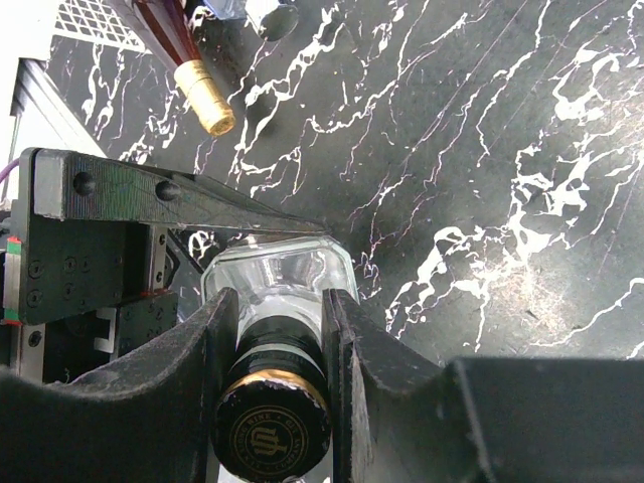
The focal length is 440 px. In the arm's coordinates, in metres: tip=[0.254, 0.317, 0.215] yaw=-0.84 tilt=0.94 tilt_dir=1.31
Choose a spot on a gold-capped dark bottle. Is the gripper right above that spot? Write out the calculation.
Gold-capped dark bottle: pixel (274, 423)
Spot straight below the gripper: (283, 297)
Offset right in the image: about 0.029 m (measured in the arm's xy plane; from this camera angle, the point appears left of the landing spot)
Offset up in the image: about -0.017 m
Image right, in the arm's axes = (cos(yaw), sin(yaw)) = (cos(-0.84), sin(-0.84)) = (0.667, -0.745)
Image up, in the arm's axes = (-sin(yaw), cos(yaw)) = (0.745, 0.667)
Move = offset right * image right + offset up * image up = 0.029 * (0.667, -0.745) + (-0.017) * (0.745, 0.667) = (0.007, -0.033) m
Goal = tip + move = (0.254, 0.317) + (0.007, -0.033) = (0.261, 0.284) m
Distance to move = sqrt(0.007^2 + (-0.033)^2) = 0.034 m
Lined up (within 0.02 m)? 0.034 >= 0.02, so no
